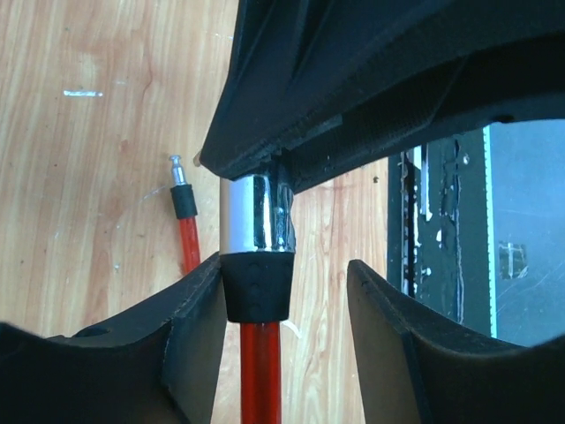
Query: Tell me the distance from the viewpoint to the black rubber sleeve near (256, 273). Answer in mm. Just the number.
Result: 115
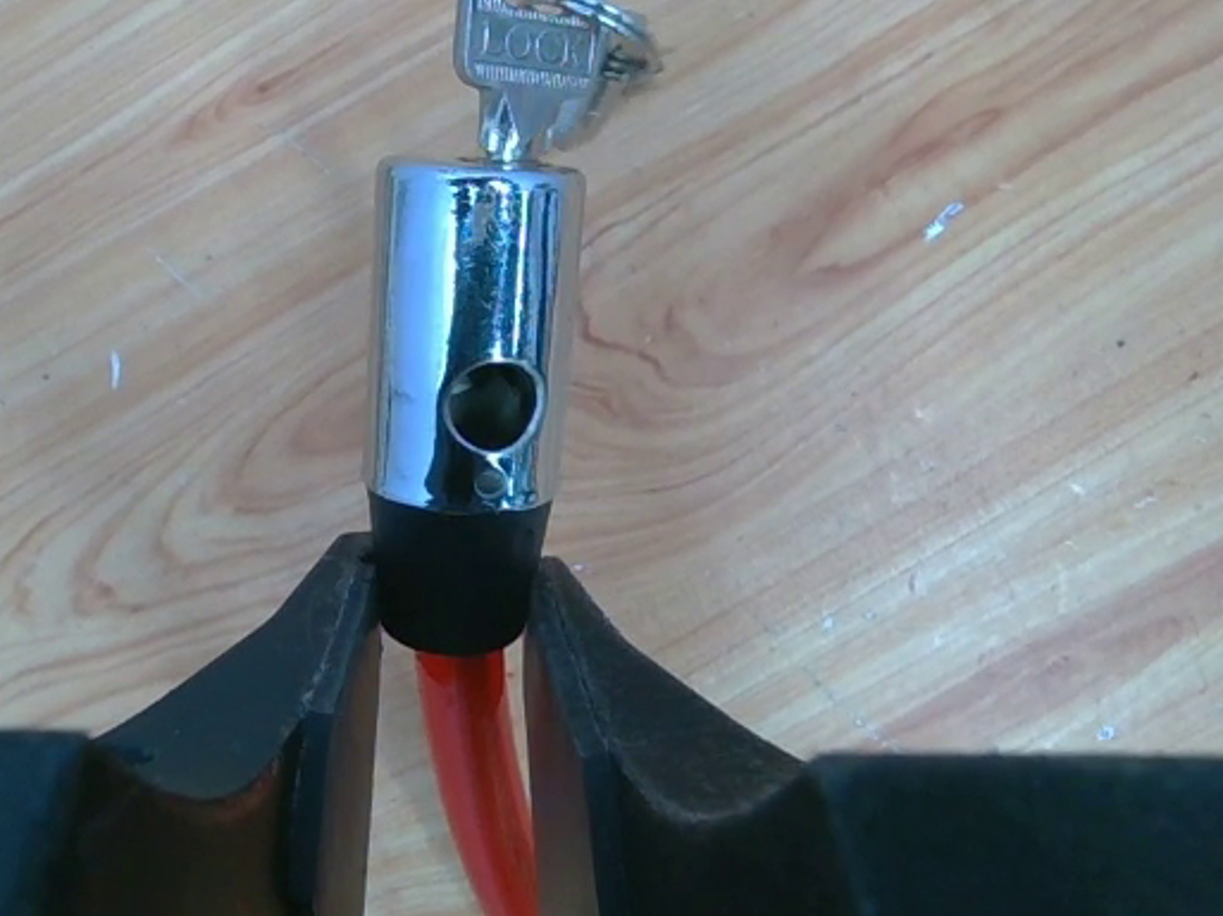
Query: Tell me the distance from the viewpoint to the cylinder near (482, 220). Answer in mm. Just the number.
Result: 118
